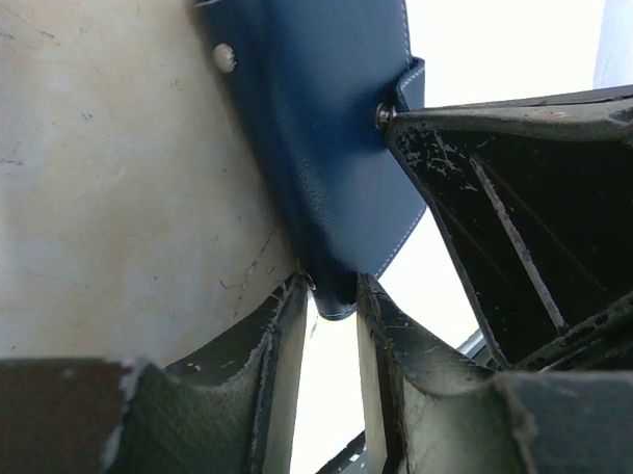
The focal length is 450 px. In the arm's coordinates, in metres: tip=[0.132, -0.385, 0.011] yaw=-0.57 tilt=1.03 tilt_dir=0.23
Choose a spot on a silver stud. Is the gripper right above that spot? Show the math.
Silver stud: at (225, 55)
Where the gripper would land: (325, 282)
Error right in the picture ≈ -0.036 m
Error up in the picture ≈ 0.067 m
Picture right, in the arm's axes = (cos(yaw), sin(yaw)) = (cos(-0.57), sin(-0.57)) = (0.842, -0.540)
Picture up, in the arm's axes = (-sin(yaw), cos(yaw)) = (0.540, 0.842)
Move = error right * picture right + error up * picture up = -0.036 * (0.842, -0.540) + 0.067 * (0.540, 0.842) = (0.006, 0.076) m
New position = tip + move = (0.132, -0.385) + (0.006, 0.076) = (0.138, -0.309) m
Distance to move = sqrt(0.006^2 + 0.076^2) = 0.076 m
Lined up (within 0.02 m)? 0.076 >= 0.02, so no
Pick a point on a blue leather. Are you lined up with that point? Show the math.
Blue leather: at (313, 27)
Where the gripper would land: (325, 282)
Error right in the picture ≈ -0.012 m
Error up in the picture ≈ 0.077 m
Picture right, in the arm's axes = (cos(yaw), sin(yaw)) = (cos(-0.57), sin(-0.57)) = (0.842, -0.540)
Picture up, in the arm's axes = (-sin(yaw), cos(yaw)) = (0.540, 0.842)
Move = error right * picture right + error up * picture up = -0.012 * (0.842, -0.540) + 0.077 * (0.540, 0.842) = (0.031, 0.071) m
New position = tip + move = (0.132, -0.385) + (0.031, 0.071) = (0.163, -0.314) m
Distance to move = sqrt(0.031^2 + 0.071^2) = 0.077 m
Lined up (within 0.02 m)? 0.077 >= 0.02, so no
